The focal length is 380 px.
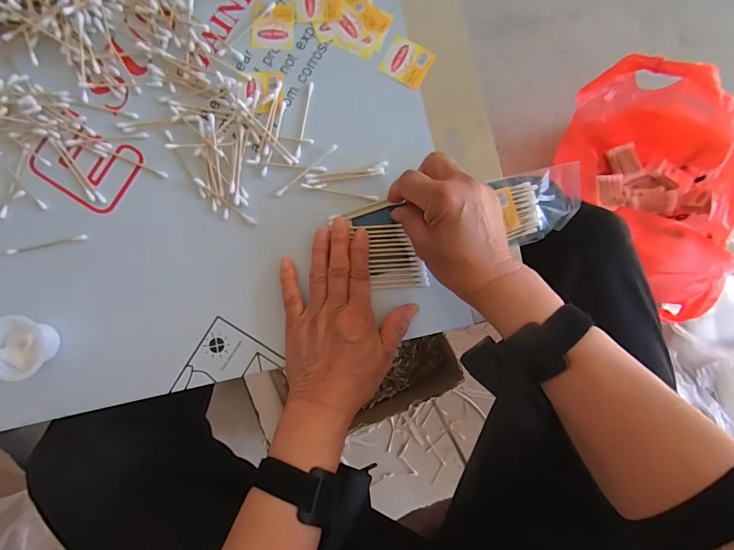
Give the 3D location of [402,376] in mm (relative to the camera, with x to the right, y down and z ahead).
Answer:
(68, 193, 734)

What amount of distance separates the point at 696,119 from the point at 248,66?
0.796m

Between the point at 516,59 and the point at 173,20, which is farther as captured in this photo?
the point at 516,59

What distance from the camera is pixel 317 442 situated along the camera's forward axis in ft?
0.950

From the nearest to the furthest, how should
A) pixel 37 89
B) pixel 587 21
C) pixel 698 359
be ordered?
pixel 37 89 → pixel 698 359 → pixel 587 21

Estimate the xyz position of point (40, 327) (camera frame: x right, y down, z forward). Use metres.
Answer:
(-0.282, 0.045, 0.332)

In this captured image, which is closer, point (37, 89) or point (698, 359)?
point (37, 89)

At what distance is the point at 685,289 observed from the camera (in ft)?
2.011

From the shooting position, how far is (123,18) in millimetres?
361

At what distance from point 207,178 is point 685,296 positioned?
0.717 m

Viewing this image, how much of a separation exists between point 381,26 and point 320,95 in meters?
0.088

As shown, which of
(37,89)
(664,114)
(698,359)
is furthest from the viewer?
(664,114)

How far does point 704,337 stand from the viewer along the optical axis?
0.725 meters

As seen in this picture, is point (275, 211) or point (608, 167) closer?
point (275, 211)

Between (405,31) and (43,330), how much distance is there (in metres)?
0.424

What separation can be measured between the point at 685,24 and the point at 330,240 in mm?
963

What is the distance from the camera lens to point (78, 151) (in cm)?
35.8

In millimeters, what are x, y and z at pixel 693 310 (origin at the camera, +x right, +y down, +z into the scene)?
(508, 55, 599)

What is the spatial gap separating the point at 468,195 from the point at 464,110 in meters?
0.131

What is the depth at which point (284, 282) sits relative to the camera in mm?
346

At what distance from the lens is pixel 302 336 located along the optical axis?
1.089 feet

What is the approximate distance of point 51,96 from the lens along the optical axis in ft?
1.161

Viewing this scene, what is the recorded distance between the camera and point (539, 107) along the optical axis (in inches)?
33.40
